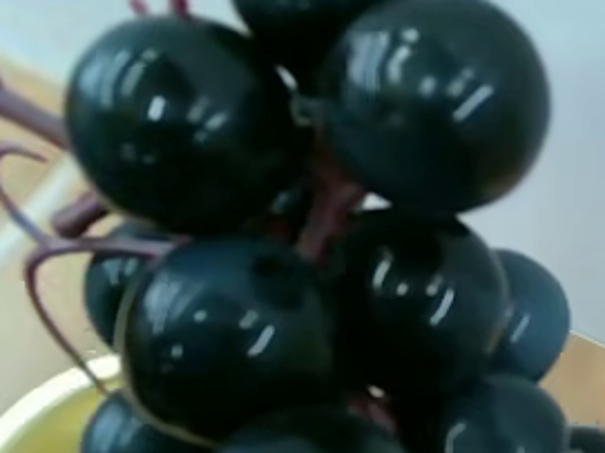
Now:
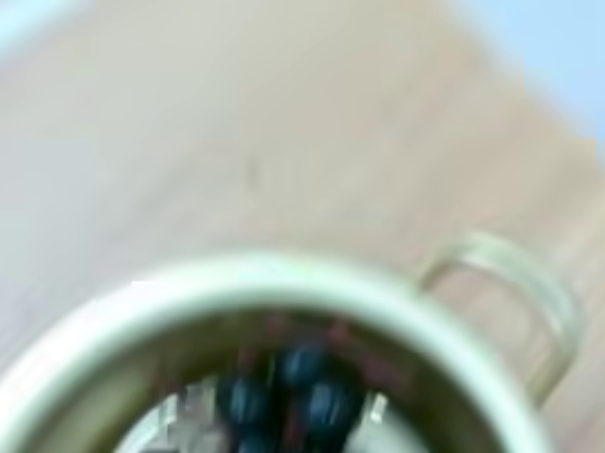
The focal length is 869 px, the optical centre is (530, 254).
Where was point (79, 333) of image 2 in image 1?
[4, 419]
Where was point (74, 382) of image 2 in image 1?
[5, 447]
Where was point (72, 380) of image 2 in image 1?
[4, 446]
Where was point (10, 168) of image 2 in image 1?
out of view
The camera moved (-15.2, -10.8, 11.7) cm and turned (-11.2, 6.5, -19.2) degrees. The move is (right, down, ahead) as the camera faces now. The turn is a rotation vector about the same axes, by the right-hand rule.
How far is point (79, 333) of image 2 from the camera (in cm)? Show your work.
Match in image 1: (4, 419)
Lens distortion: too large to triangulate
Estimated depth ≈ 23.7 cm
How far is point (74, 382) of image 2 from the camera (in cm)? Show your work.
Match in image 1: (5, 447)
Lens distortion: too large to triangulate
Estimated depth ≈ 23.4 cm
